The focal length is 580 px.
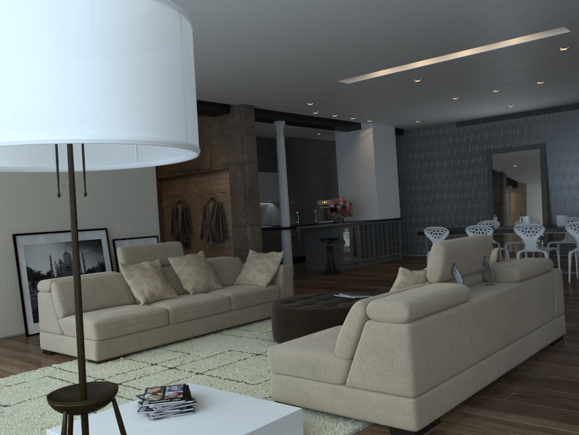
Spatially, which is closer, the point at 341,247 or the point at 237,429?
the point at 237,429

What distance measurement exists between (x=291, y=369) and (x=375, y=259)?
360 inches

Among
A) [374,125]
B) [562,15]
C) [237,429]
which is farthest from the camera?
[374,125]

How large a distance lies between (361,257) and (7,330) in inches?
280

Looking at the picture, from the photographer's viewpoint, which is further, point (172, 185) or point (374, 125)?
point (374, 125)

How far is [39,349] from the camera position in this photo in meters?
5.74

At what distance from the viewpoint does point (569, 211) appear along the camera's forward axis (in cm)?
1157

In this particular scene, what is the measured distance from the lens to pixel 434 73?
807 cm

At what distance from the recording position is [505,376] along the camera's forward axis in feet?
12.9

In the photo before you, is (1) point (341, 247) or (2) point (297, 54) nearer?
(2) point (297, 54)

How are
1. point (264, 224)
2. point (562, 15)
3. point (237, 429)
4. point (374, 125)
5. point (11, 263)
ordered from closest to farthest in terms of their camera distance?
point (237, 429)
point (562, 15)
point (11, 263)
point (374, 125)
point (264, 224)

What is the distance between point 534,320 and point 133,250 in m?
3.84

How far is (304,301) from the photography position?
212 inches

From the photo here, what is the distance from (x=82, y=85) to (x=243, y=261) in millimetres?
8348

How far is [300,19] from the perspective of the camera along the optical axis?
5442 mm

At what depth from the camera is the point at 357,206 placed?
12.7 metres

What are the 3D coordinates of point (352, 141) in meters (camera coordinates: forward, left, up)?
(12.67, -1.38, 1.66)

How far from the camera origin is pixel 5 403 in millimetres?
3946

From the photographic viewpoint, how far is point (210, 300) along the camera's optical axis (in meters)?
5.83

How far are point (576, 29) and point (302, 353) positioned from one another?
201 inches

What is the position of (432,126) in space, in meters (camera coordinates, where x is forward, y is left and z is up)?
(13.39, -3.31, 2.10)

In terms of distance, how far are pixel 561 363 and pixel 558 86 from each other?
6.74 meters

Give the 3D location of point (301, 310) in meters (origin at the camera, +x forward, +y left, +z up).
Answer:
(4.99, -0.10, -0.79)
